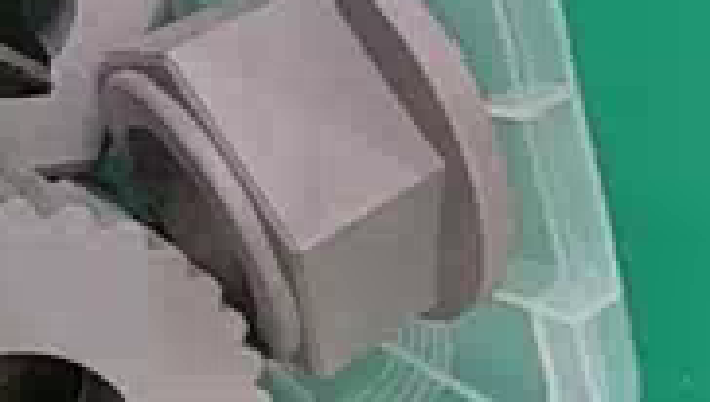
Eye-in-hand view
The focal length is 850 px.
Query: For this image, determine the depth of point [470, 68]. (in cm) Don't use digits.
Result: Seventeen centimetres
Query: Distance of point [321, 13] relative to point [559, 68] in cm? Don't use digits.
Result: Five centimetres
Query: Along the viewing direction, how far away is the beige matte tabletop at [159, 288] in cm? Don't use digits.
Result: Not in this picture
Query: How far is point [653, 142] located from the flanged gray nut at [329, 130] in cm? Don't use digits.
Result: Twenty-six centimetres
